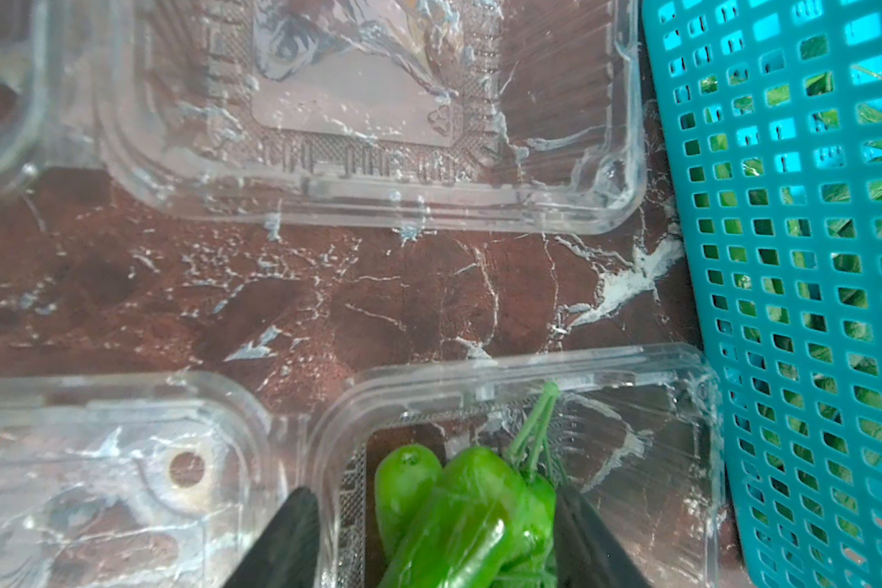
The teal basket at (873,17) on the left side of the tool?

No

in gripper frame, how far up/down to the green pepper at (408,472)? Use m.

Down: 0.045m

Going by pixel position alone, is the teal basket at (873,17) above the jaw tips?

Yes

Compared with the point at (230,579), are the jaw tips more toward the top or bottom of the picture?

Top

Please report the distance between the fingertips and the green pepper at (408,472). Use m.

0.063m

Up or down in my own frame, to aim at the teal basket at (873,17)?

Up

